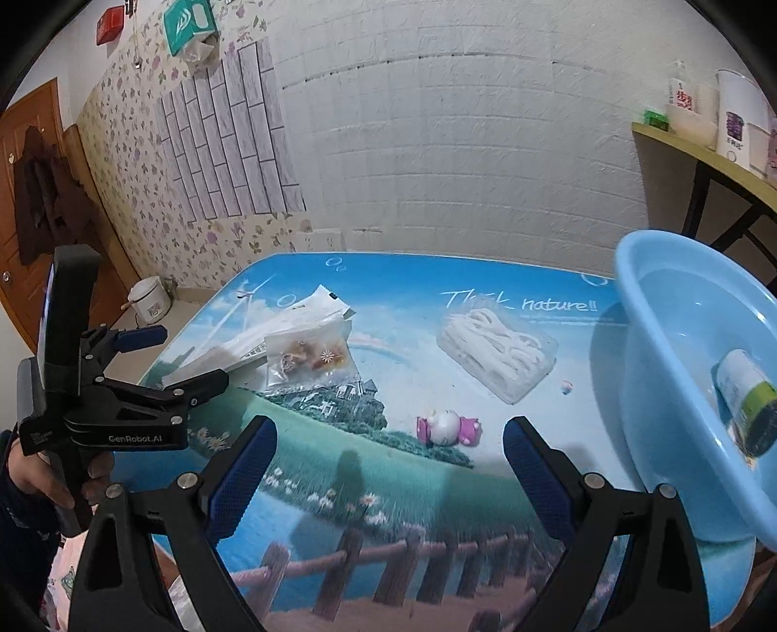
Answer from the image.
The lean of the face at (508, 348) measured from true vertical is 88°.
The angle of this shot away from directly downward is 52°.
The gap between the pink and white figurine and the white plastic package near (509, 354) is 2.8 cm.
